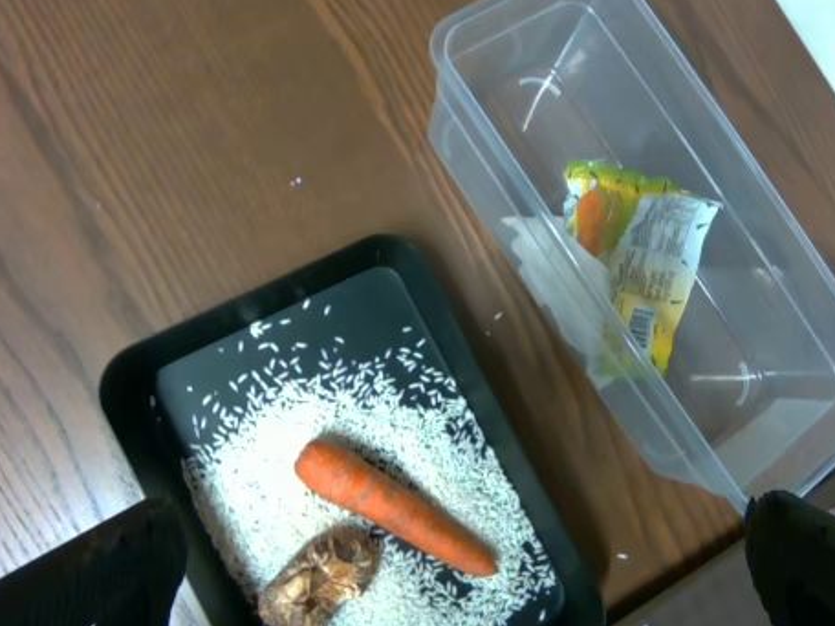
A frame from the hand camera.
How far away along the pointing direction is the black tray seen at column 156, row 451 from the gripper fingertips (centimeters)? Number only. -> 19.4
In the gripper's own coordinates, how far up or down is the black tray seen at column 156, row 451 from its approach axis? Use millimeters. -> 143 down
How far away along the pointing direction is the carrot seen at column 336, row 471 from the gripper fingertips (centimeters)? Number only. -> 18.9
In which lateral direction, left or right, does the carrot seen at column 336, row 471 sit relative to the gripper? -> left
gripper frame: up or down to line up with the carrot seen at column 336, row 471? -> down
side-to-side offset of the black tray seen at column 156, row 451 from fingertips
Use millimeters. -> 174 to the left
